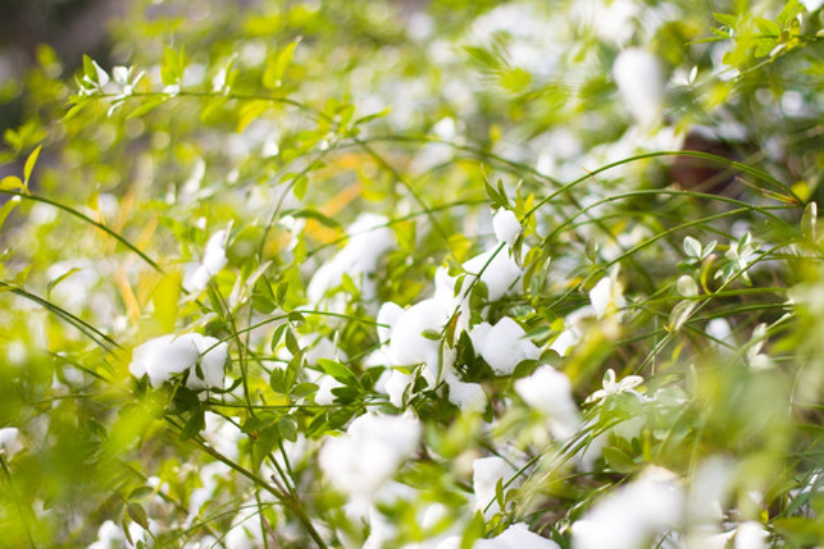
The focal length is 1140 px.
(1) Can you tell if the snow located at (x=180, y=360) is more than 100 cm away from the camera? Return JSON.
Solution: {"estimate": false}
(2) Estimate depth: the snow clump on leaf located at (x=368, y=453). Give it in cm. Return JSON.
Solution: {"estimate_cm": 41.6}
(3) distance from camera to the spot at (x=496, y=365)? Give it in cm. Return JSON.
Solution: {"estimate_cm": 52.6}
